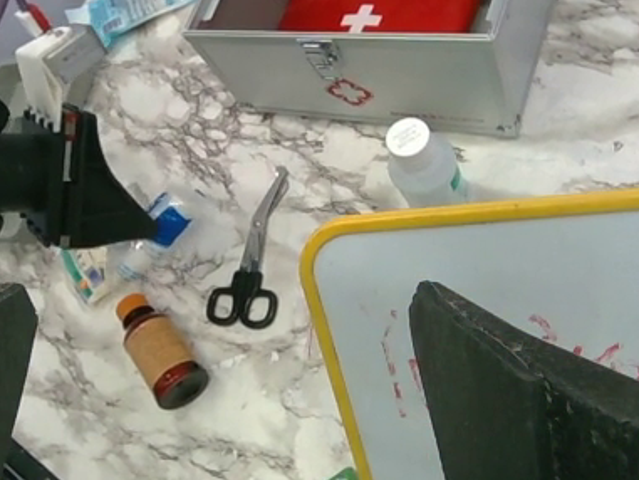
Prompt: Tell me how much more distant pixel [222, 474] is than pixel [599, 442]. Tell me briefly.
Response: My estimate is 417 millimeters.

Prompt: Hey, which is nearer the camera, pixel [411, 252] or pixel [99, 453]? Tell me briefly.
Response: The closer one is pixel [411, 252].

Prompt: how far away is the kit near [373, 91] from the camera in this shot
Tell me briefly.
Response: That's 516 millimeters.

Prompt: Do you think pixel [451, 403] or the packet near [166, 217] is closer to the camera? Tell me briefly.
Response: Pixel [451, 403] sits closer.

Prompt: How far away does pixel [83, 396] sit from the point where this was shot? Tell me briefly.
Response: I'd say 563 millimeters.

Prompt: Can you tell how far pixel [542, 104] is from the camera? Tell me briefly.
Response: I'd say 518 millimeters.

